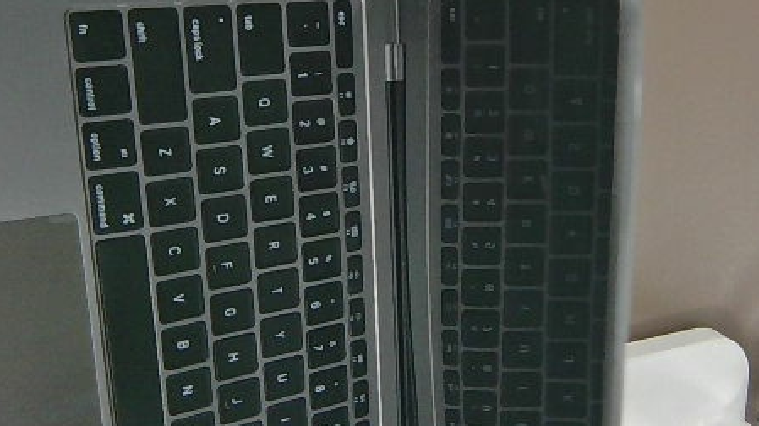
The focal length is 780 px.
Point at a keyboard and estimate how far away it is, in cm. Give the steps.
Position in the image: (218, 110)
Edges: (96, 270), (363, 260)
Size in the image = sqrt((363 - 96)^2 + (270 - 260)^2) = 267 px
Actual size: about 10.2 cm
Depth = focal length * actual size / size in the image = 780 * 10.2 / 267 = 29.8 cm
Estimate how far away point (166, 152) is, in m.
0.288
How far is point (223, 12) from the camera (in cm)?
28.7
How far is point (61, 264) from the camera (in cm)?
27.8
